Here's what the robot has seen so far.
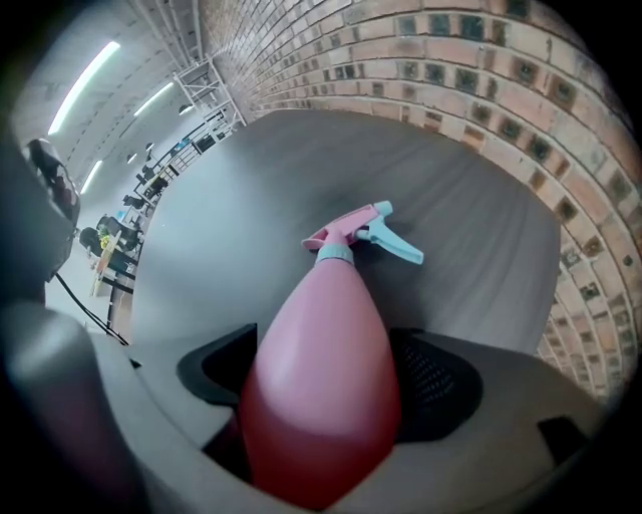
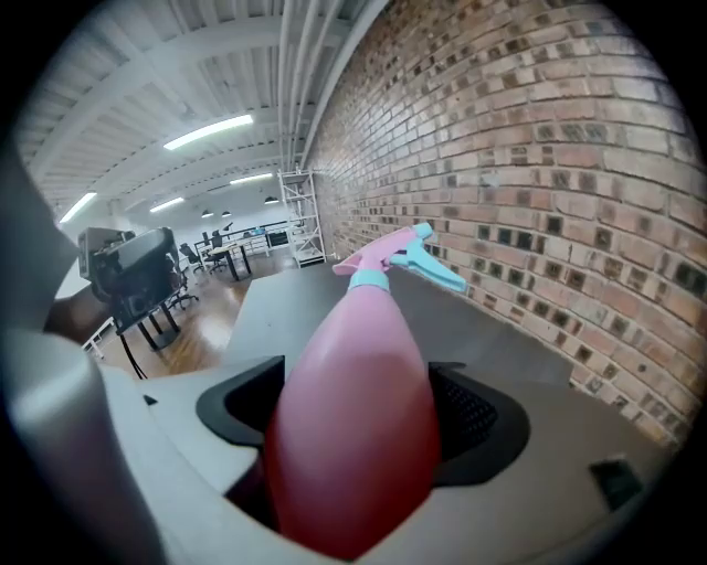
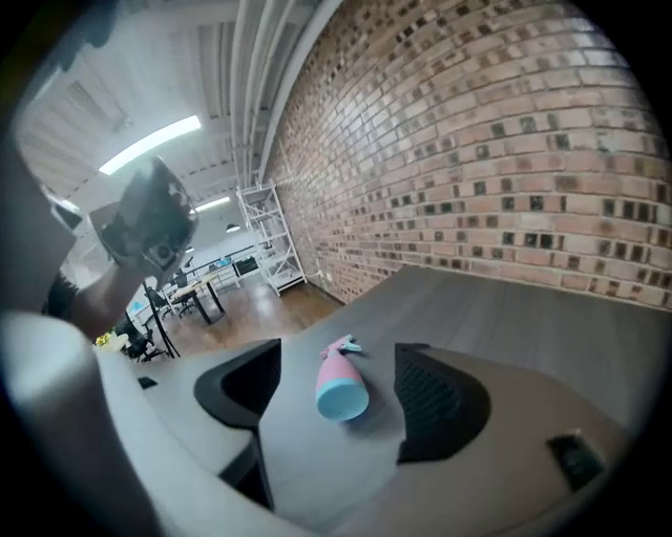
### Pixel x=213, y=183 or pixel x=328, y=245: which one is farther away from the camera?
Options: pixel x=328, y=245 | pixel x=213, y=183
pixel x=213, y=183

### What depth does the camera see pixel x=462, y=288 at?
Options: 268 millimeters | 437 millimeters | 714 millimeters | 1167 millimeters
437 millimeters

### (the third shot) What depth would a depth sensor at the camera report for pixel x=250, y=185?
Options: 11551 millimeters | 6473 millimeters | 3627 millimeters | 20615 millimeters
3627 millimeters

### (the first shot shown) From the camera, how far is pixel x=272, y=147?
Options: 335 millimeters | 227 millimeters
335 millimeters

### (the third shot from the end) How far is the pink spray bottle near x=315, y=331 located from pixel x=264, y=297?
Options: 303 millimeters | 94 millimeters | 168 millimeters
94 millimeters

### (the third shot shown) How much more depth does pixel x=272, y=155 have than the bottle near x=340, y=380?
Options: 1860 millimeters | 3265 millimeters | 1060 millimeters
1860 millimeters

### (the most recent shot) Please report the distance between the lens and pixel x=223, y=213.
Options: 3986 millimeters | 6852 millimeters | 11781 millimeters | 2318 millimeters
3986 millimeters

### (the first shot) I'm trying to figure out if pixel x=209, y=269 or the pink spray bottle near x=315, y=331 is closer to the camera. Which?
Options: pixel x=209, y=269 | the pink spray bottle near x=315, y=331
the pink spray bottle near x=315, y=331

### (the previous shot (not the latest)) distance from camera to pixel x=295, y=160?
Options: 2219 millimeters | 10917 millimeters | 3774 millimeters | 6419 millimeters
3774 millimeters

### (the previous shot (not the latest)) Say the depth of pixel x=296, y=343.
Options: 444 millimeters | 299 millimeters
444 millimeters

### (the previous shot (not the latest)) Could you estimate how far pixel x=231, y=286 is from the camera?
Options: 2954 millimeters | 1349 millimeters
2954 millimeters

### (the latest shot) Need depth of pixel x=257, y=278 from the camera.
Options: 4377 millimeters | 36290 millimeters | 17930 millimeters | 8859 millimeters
4377 millimeters

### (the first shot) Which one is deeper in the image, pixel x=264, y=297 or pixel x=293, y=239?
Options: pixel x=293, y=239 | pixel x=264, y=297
pixel x=293, y=239

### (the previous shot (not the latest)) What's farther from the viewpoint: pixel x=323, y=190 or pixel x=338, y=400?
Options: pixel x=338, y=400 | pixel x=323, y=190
pixel x=323, y=190

